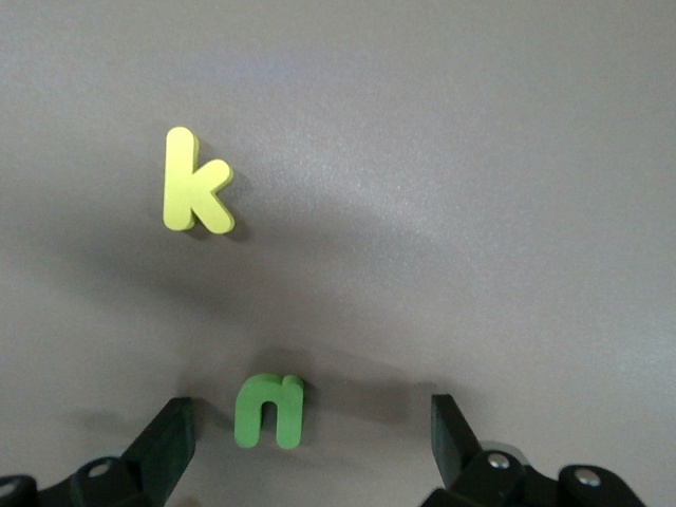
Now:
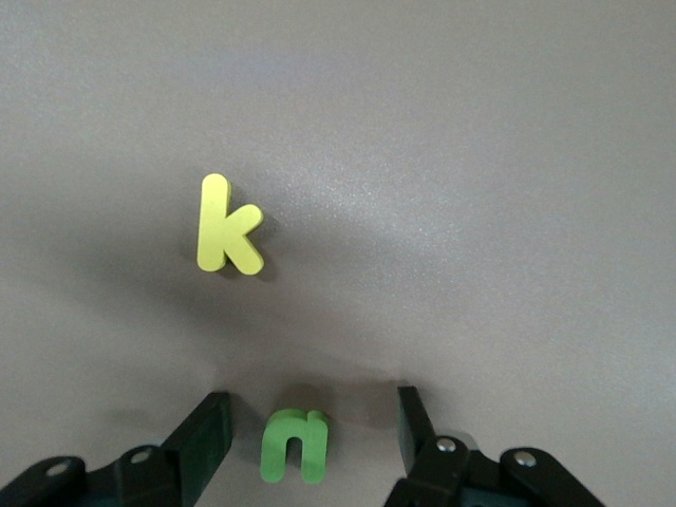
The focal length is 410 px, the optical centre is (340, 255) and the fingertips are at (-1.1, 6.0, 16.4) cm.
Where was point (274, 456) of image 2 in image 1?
[248, 421]
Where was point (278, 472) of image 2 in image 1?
[253, 437]
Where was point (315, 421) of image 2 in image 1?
[290, 386]
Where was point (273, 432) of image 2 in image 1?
[246, 396]
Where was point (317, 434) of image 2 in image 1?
[292, 399]
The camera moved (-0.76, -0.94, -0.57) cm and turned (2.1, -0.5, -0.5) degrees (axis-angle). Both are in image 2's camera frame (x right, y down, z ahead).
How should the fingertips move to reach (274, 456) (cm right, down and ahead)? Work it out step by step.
Same point in image 1: (248, 421)
Lens distortion: small
With the camera's turn undone = (248, 421) rotated by (-2.1, 0.5, 0.5) degrees = (249, 438)
Disparity in x = 249 - 274 = -25 px
Pixels from centre = 249 - 340 = -91 px
Depth = (focal length * move right - pixels from centre * move ahead) / disparity = (410 * (-0.76) - (-91) * (-0.57)) / (-25) = (-311.6 - 51.87) / (-25) = -363.47 / (-25) = 14.5 cm
Right of the camera = (x - centre x) * depth / focal length = (274 - 340) * 14.5 / 410 = -2.3 cm
Down from the camera = (y - centre y) * depth / focal length = (456 - 255) * 14.5 / 410 = 7.1 cm
Offset = (right, down, depth) - fingertips = (-2.3, 7.1, 14.5) - (-1.1, 6.0, 16.4) = (-1.2, 1.1, -1.9) cm
Would the fingertips close on that exact spot? maybe
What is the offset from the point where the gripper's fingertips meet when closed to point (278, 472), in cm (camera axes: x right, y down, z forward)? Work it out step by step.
Same point in image 1: (253, 437)
Lens distortion: small
With the camera's turn undone = (253, 437) rotated by (-2.1, 0.5, 0.5) degrees = (254, 454)
Disparity in x = 254 - 278 = -24 px
Pixels from centre = 254 - 340 = -86 px
Depth = (focal length * move right - pixels from centre * move ahead) / disparity = (410 * (-0.76) - (-86) * (-0.57)) / (-24) = (-311.6 - 49.02) / (-24) = -360.62 / (-24) = 15.0 cm
Right of the camera = (x - centre x) * depth / focal length = (278 - 340) * 15.0 / 410 = -2.3 cm
Down from the camera = (y - centre y) * depth / focal length = (472 - 255) * 15.0 / 410 = 7.9 cm
Offset = (right, down, depth) - fingertips = (-2.3, 7.9, 15.0) - (-1.1, 6.0, 16.4) = (-1.2, 1.9, -1.4) cm
Would the fingertips close on that exact spot? no
